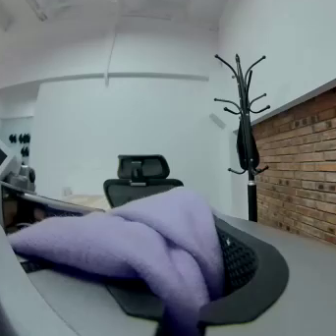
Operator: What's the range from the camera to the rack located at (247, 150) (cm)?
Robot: I'd say 69.2 centimetres.
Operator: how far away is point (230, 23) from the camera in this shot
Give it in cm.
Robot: Point (230, 23) sits about 112.7 centimetres away.
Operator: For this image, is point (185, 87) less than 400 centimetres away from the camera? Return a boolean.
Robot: true
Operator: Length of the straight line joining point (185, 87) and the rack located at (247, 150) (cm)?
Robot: Just about 127.6 centimetres.
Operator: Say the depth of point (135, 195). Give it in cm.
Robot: About 92.3 centimetres from the camera.
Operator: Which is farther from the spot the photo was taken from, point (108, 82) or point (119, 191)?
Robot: Farther: point (108, 82)
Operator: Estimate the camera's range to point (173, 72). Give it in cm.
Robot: About 155.3 centimetres.
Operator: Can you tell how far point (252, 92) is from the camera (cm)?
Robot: The depth is 98.4 centimetres.
